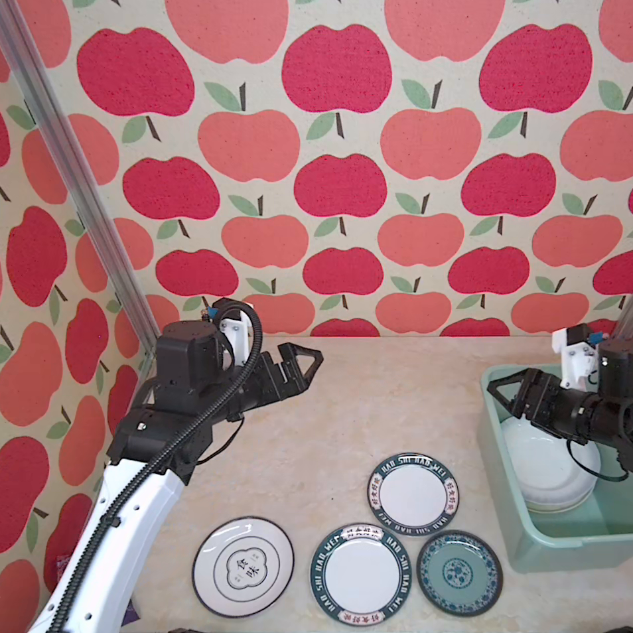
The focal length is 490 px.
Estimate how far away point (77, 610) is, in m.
0.41
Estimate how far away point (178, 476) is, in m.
0.48
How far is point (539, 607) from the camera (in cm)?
83.6
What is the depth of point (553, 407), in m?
0.61
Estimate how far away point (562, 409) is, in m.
0.60
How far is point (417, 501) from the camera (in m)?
0.95
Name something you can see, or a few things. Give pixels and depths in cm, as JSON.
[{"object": "white plate black line pattern", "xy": [243, 567], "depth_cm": 86.8}, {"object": "small green rim lettered plate", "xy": [411, 493], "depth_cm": 95.8}, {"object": "teal blue patterned plate", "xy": [460, 572], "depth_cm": 86.7}, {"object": "large green rim lettered plate", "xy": [360, 573], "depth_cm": 86.0}]
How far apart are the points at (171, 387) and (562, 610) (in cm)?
74.0
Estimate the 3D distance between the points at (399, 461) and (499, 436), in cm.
24.1
